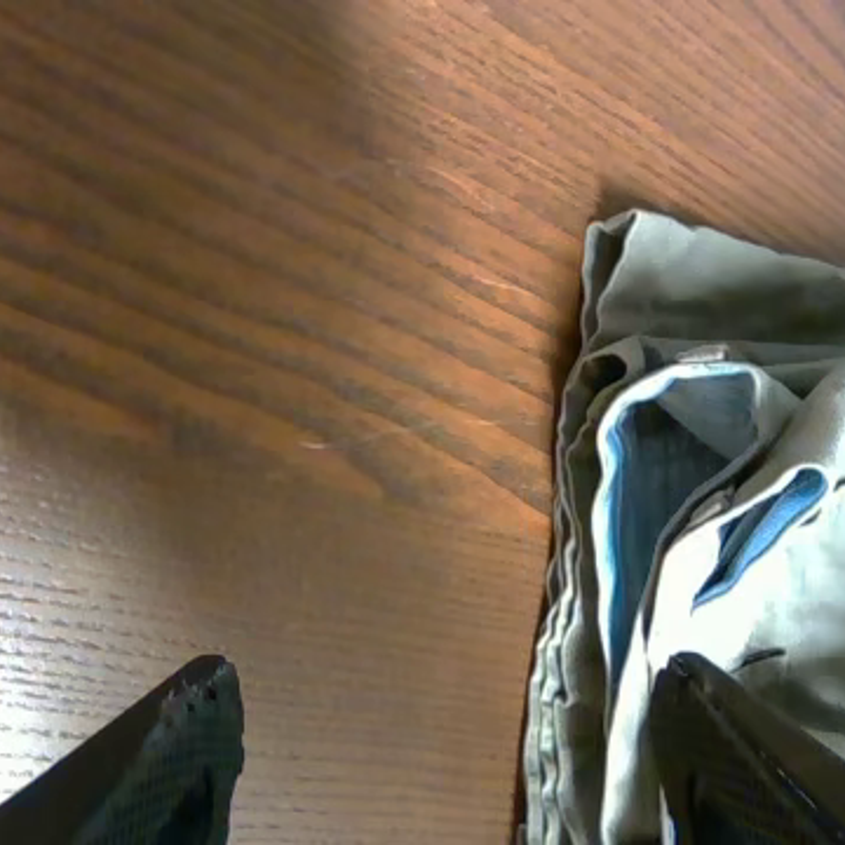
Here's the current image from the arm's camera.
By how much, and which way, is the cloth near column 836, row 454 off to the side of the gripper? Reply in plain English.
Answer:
Just about 103 millimeters right.
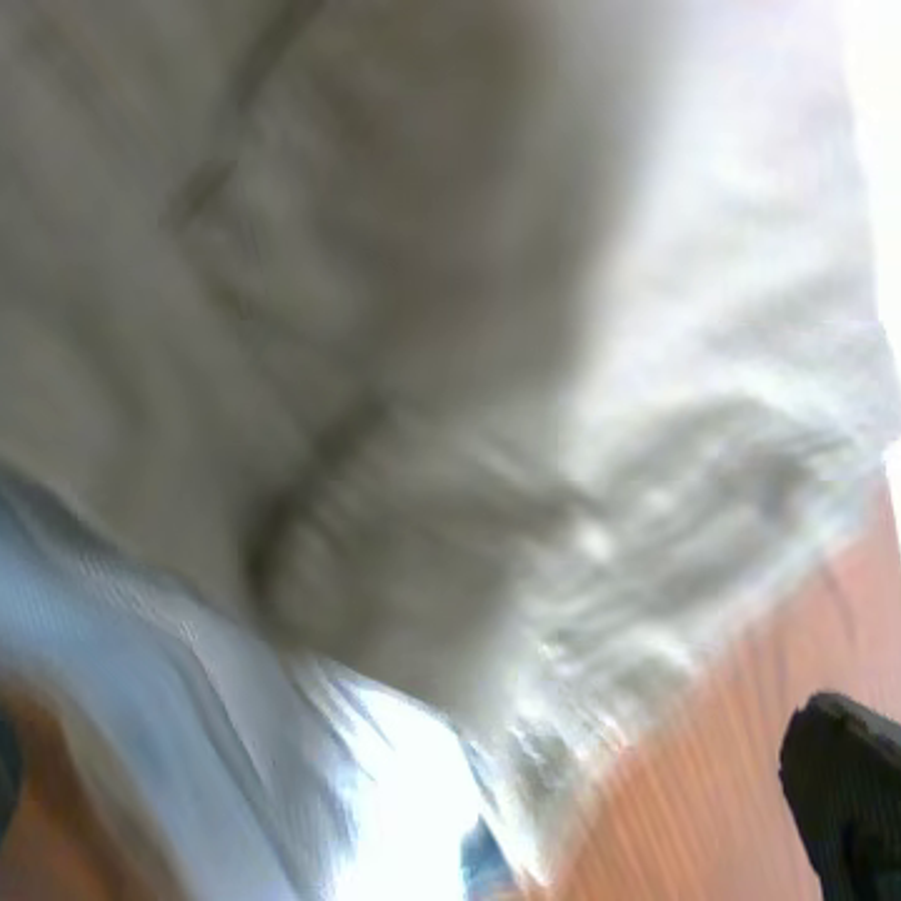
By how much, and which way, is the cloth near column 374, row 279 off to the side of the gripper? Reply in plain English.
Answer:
Just about 5 millimeters left.
